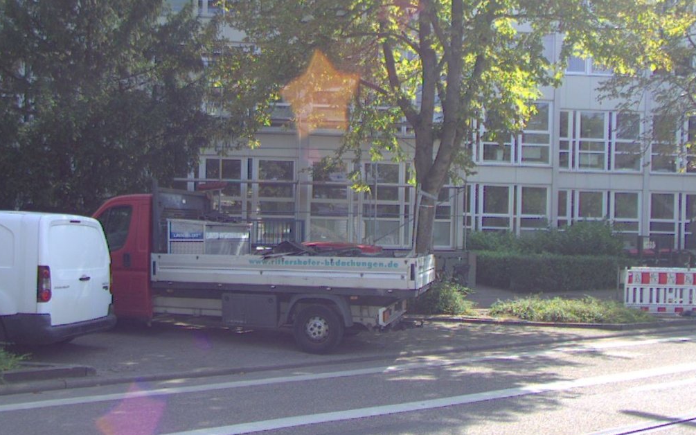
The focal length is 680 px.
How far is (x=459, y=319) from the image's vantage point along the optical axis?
13226 mm

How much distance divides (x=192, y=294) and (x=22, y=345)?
2.63m

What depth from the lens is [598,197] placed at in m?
35.4

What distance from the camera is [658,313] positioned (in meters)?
14.5

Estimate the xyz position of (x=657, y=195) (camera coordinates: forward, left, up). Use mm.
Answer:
(38644, -16114, 1060)

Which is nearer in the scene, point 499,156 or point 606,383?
point 606,383

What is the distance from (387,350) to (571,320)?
517 cm

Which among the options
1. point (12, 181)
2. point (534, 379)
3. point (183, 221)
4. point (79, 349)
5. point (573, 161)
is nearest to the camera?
point (534, 379)

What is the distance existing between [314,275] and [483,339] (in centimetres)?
311

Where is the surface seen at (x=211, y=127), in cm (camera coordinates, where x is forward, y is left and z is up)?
(1582, 322, 202)

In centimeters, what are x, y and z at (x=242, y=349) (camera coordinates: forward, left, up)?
(895, 141, -169)

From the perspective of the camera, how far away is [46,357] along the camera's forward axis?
781 centimetres

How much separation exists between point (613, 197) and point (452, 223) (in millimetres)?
16632

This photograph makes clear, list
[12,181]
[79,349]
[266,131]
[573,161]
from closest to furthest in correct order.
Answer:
[79,349]
[12,181]
[266,131]
[573,161]

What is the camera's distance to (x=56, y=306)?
306 inches

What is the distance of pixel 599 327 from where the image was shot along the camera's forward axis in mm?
12685

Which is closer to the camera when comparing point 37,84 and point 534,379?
point 534,379

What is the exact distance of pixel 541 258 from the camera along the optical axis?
77.2ft

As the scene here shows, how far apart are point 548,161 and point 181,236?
2582 cm

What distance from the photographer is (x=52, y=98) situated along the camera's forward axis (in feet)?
40.7

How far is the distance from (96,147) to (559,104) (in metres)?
27.0

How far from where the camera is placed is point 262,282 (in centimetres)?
947
